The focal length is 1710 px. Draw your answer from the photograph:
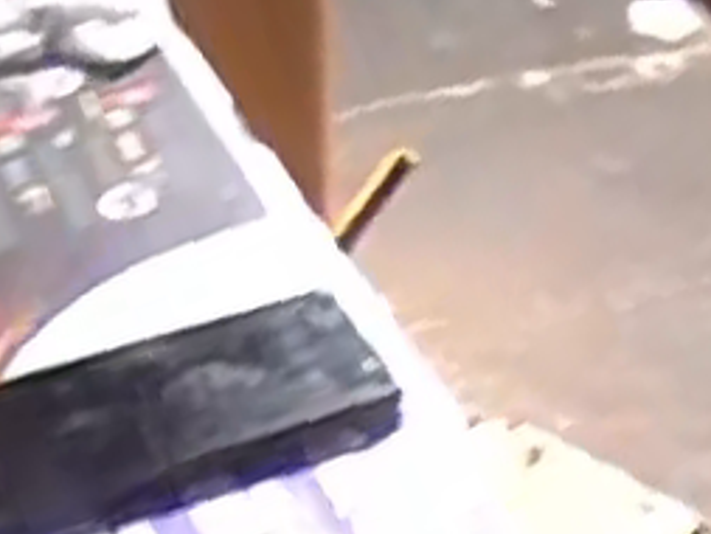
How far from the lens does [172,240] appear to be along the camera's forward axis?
0.74 metres

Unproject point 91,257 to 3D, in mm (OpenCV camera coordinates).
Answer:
(-111, -4, 731)

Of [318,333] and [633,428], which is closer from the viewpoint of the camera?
[318,333]

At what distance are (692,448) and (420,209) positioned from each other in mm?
397

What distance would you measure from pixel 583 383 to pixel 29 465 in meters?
1.25

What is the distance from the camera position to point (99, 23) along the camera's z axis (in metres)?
0.86

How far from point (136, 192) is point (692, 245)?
132.9cm

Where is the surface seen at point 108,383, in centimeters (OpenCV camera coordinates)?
(-9.3, 4.4, 64.9)

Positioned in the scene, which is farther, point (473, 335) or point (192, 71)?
point (473, 335)

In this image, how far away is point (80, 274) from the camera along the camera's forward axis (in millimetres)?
724

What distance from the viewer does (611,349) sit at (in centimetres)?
185.9

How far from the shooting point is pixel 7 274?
728 mm

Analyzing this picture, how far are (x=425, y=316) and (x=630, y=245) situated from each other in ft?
1.06

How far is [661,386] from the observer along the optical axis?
1.83m

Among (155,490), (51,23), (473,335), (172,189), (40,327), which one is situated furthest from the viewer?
(473,335)

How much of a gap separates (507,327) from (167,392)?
1206mm

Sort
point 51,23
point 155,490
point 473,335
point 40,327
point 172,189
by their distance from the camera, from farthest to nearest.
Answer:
point 473,335
point 51,23
point 172,189
point 40,327
point 155,490

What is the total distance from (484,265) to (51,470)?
1.28m

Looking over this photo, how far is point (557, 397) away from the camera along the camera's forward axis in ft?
5.88

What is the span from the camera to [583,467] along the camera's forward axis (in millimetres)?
825

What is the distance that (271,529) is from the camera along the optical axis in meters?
0.60

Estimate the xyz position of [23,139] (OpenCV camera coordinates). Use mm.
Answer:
(-154, -60, 803)
